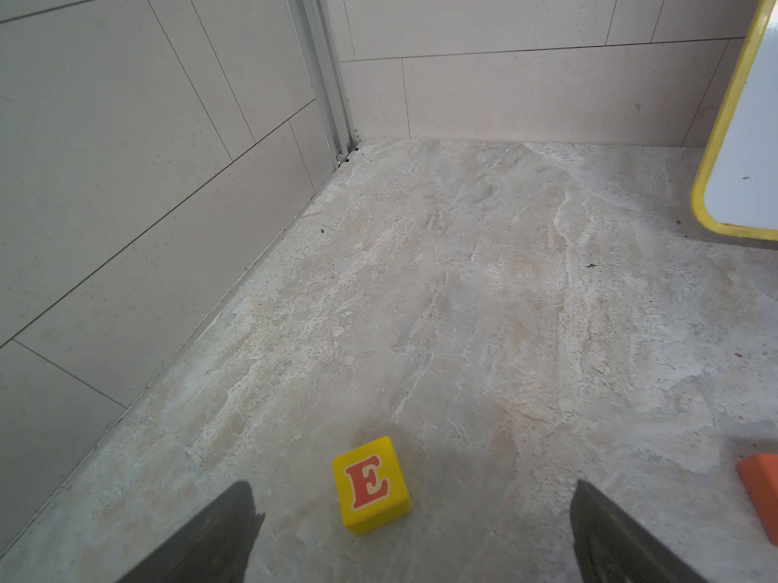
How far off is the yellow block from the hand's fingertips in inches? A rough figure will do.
Approximately 2 inches.
